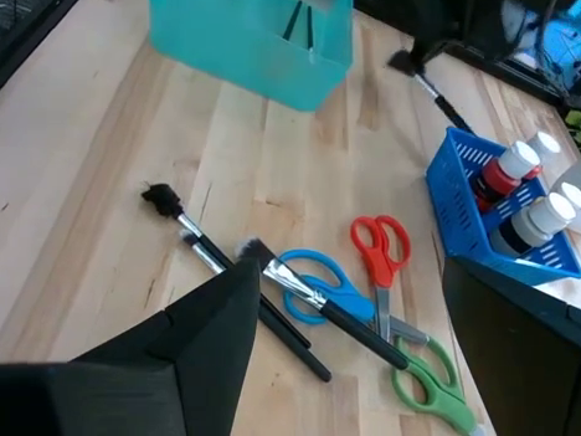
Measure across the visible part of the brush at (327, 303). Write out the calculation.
Physical size ≈ 13.2 cm
Edge pixels: (244, 244), (406, 359)
Apparent size = √((406 - 244)² + (359 - 244)²) = 199 px
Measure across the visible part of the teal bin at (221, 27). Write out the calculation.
Physical size ≈ 18.2 cm
Edge pixels: (157, 49), (351, 49)
Apparent size = 351 - 157 = 194 px
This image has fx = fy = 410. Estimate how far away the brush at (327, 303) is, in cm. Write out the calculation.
Distance = focal length × physical size / apparent size = 410 × 13.2 / 199 = 27.2 cm
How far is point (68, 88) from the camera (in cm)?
30.3
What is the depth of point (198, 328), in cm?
6.8
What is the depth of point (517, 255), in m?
0.342
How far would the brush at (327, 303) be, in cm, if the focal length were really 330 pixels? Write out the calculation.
Distance = focal length × physical size / apparent size = 330 × 13.2 / 199 = 21.9 cm
